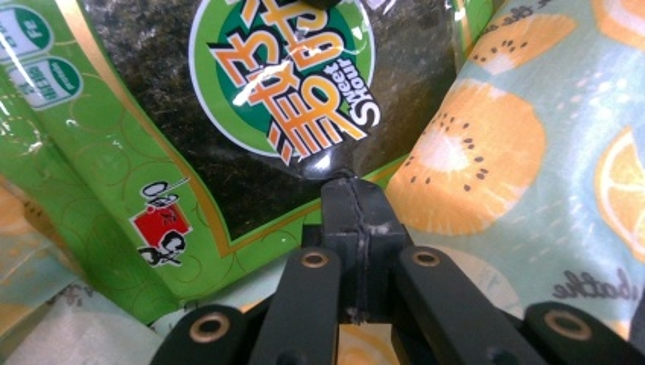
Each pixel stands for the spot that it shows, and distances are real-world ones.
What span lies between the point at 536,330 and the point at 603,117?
2.35 inches

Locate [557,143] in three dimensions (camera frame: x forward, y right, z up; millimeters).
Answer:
(81, 58, 10)

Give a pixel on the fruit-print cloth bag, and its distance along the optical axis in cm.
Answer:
(531, 189), 7.9 cm

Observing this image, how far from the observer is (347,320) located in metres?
0.077

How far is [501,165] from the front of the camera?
0.085m

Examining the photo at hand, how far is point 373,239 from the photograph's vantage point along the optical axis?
0.072 metres

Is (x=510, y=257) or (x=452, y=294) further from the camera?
(x=510, y=257)

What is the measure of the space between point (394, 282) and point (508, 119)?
56 millimetres

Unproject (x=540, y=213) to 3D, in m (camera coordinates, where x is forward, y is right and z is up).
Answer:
(0.076, 0.050, -0.007)

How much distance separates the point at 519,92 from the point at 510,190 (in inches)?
1.26

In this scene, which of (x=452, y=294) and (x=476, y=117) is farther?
(x=476, y=117)

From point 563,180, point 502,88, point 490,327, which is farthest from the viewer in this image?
point 502,88

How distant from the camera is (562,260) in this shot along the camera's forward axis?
0.235ft

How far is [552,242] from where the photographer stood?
0.073m

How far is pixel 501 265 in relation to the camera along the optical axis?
7.8 cm

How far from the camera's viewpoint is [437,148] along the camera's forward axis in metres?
0.098

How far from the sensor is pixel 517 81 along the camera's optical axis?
9.5 centimetres

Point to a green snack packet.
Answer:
(251,92)
